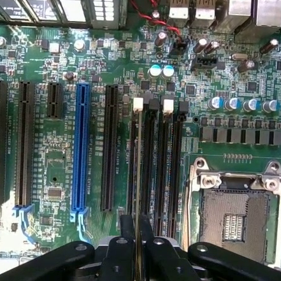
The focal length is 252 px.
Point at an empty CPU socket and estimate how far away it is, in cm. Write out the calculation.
Location: (237, 220)
Edges: (202, 223), (265, 227)
Size in pixels = √((265 - 202)² + (227 - 223)²) = 63 px
Physical size ≈ 4.8 cm
Distance = focal length · physical size / size in pixels = 252 · 4.8 / 63 = 19.2 cm
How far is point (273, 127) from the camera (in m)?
0.185
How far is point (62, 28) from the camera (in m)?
0.183
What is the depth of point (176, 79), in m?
0.184
